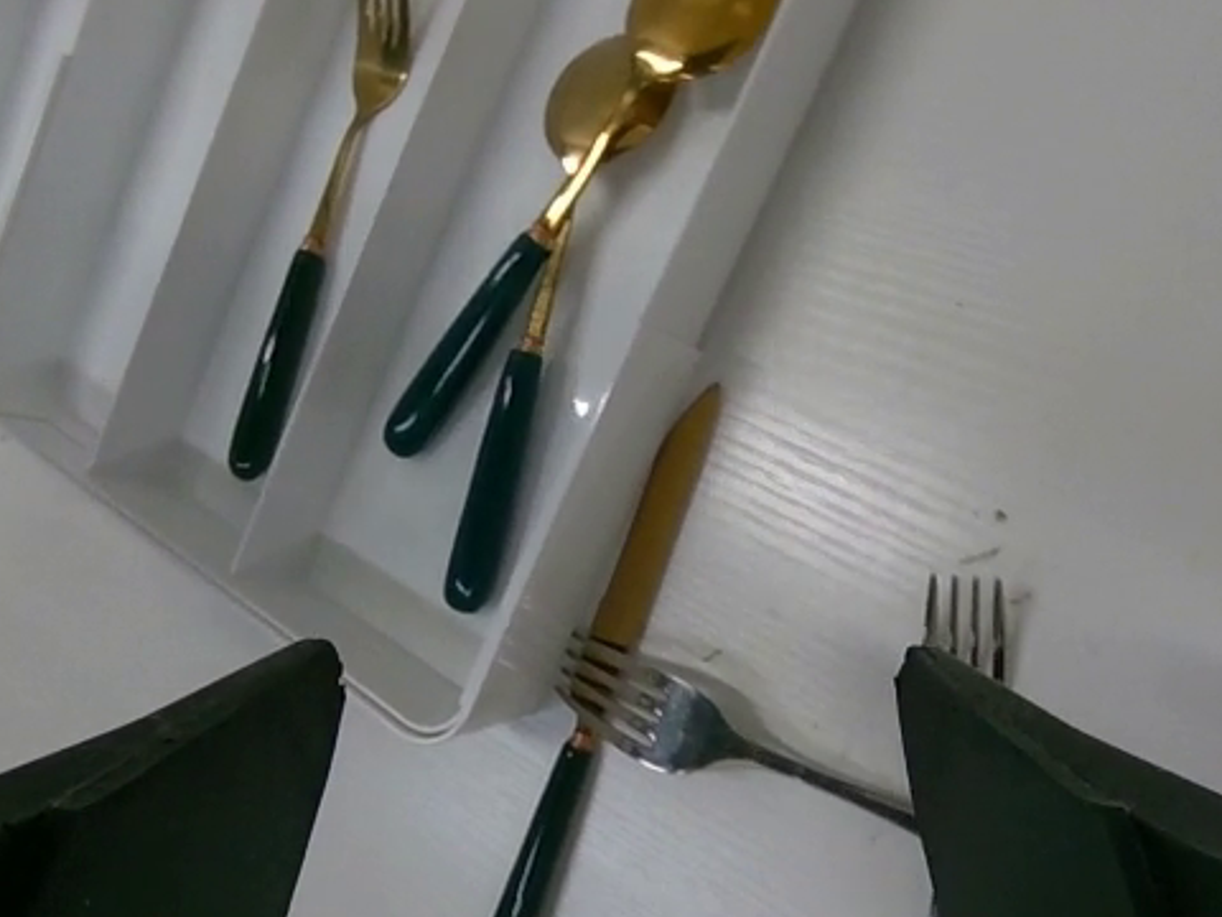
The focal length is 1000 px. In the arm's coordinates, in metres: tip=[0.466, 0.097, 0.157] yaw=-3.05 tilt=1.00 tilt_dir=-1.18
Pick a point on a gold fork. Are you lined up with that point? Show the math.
Gold fork: pixel (380, 54)
Where the gripper would land if lowered vertically: (849, 636)
Offset right in the picture ~ -0.157 m
Offset up in the picture ~ 0.197 m
Picture right, in the arm's axes = (cos(yaw), sin(yaw)) = (cos(-3.05), sin(-3.05)) = (-0.996, -0.091)
Picture up, in the arm's axes = (-sin(yaw), cos(yaw)) = (0.091, -0.996)
Move = offset right * picture right + offset up * picture up = -0.157 * (-0.996, -0.091) + 0.197 * (0.091, -0.996) = (0.174, -0.182) m
Goal = tip + move = (0.466, 0.097) + (0.174, -0.182) = (0.640, -0.085) m
Length of the move = sqrt(0.174**2 + (-0.182)**2) = 0.252 m
Lined up (within 0.02 m)? 0.252 >= 0.02, so no
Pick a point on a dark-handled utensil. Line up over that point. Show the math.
Dark-handled utensil: pixel (645, 556)
Where the gripper would land if lowered vertically: (849, 636)
Offset right in the picture ~ -0.060 m
Offset up in the picture ~ 0.023 m
Picture right, in the arm's axes = (cos(yaw), sin(yaw)) = (cos(-3.05), sin(-3.05)) = (-0.996, -0.091)
Picture up, in the arm's axes = (-sin(yaw), cos(yaw)) = (0.091, -0.996)
Move = offset right * picture right + offset up * picture up = -0.060 * (-0.996, -0.091) + 0.023 * (0.091, -0.996) = (0.062, -0.017) m
Goal = tip + move = (0.466, 0.097) + (0.062, -0.017) = (0.528, 0.080) m
Length of the move = sqrt(0.062**2 + (-0.017)**2) = 0.064 m
Lined up already (within 0.02 m)? 0.064 >= 0.02, so no
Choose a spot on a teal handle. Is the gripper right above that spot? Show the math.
Teal handle: pixel (497, 469)
Where the gripper would land if lowered vertically: (849, 636)
Offset right in the picture ~ -0.103 m
Offset up in the picture ~ 0.050 m
Picture right, in the arm's axes = (cos(yaw), sin(yaw)) = (cos(-3.05), sin(-3.05)) = (-0.996, -0.091)
Picture up, in the arm's axes = (-sin(yaw), cos(yaw)) = (0.091, -0.996)
Move = offset right * picture right + offset up * picture up = -0.103 * (-0.996, -0.091) + 0.050 * (0.091, -0.996) = (0.107, -0.040) m
Goal = tip + move = (0.466, 0.097) + (0.107, -0.040) = (0.573, 0.057) m
Length of the move = sqrt(0.107**2 + (-0.040)**2) = 0.114 m
Lined up (within 0.02 m)? 0.114 >= 0.02, so no
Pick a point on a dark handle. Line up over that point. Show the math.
Dark handle: pixel (469, 340)
Where the gripper would land if lowered vertically: (849, 636)
Offset right in the picture ~ -0.112 m
Offset up in the picture ~ 0.090 m
Picture right, in the arm's axes = (cos(yaw), sin(yaw)) = (cos(-3.05), sin(-3.05)) = (-0.996, -0.091)
Picture up, in the arm's axes = (-sin(yaw), cos(yaw)) = (0.091, -0.996)
Move = offset right * picture right + offset up * picture up = -0.112 * (-0.996, -0.091) + 0.090 * (0.091, -0.996) = (0.120, -0.079) m
Goal = tip + move = (0.466, 0.097) + (0.120, -0.079) = (0.586, 0.018) m
Length of the move = sqrt(0.120**2 + (-0.079)**2) = 0.144 m
Lined up already (within 0.02 m)? 0.144 >= 0.02, so no
